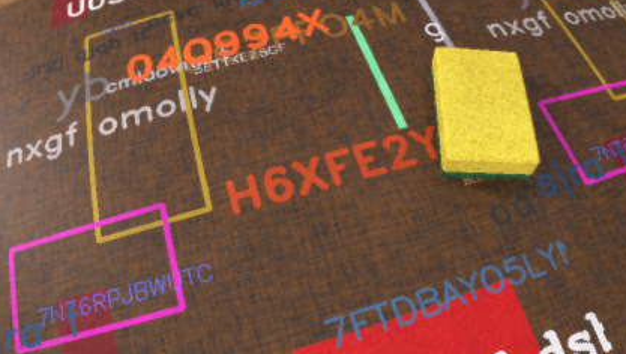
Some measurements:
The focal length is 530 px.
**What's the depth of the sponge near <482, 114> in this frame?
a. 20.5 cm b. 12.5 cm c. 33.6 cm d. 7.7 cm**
c

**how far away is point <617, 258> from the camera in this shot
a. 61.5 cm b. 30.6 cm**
b

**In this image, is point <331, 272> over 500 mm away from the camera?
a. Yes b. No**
b

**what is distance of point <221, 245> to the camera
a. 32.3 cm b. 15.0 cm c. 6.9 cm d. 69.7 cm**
a

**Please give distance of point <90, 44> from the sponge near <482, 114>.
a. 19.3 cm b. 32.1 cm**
b

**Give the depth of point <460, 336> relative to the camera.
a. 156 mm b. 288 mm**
b

